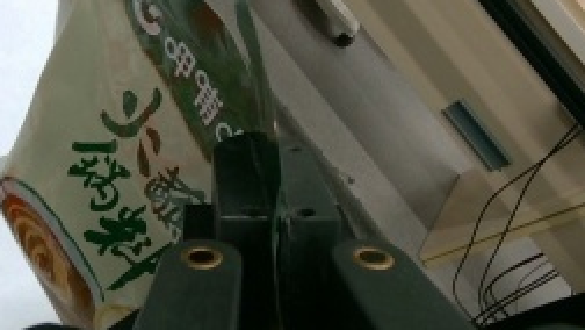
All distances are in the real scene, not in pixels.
Input: Please give distance of pixel (x=414, y=289) from pixel (x=140, y=170). Roughly is fine. Tell me briefly.
Output: About 103 millimeters.
Input: What's the range from the camera to pixel (x=360, y=133)? Roughly is fine. Tell me briefly.
Output: Estimated at 1769 millimeters.
Input: Pixel (x=565, y=96) is how far from pixel (x=574, y=80)? Roughly is fine. Tell me briefly.
Output: Somewhere around 31 millimeters.
